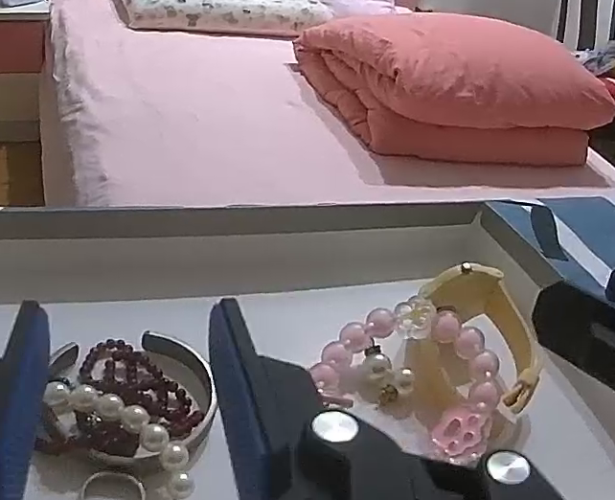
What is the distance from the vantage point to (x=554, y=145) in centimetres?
134.5

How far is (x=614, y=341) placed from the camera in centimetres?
13.1

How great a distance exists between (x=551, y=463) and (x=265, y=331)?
0.146m

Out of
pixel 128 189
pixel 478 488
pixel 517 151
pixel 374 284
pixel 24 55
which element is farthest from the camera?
pixel 24 55

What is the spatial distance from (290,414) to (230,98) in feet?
4.145

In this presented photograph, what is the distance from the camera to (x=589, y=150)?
5.115ft

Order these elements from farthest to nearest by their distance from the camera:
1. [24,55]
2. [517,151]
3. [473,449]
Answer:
[24,55] → [517,151] → [473,449]

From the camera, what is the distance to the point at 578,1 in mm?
2385

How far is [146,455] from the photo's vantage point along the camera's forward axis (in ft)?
0.595

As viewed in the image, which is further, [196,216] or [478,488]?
[196,216]

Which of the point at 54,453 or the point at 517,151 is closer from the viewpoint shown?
the point at 54,453

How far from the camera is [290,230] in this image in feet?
0.963

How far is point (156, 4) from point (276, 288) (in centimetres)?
149.0

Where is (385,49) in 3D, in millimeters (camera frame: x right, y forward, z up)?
(177, 1173, 404)

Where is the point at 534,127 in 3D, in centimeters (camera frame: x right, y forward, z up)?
(54.6, 129.4, 26.0)

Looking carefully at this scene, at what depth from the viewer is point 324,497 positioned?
7.8 centimetres

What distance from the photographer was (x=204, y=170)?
1007mm

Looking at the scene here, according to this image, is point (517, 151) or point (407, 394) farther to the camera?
point (517, 151)

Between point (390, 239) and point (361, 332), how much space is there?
0.275ft

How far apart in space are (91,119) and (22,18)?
74.1 centimetres

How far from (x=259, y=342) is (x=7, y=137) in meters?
1.768

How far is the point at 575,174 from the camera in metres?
1.401

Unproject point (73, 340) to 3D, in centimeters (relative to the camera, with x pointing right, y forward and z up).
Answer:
(-9.3, 22.5, -3.9)
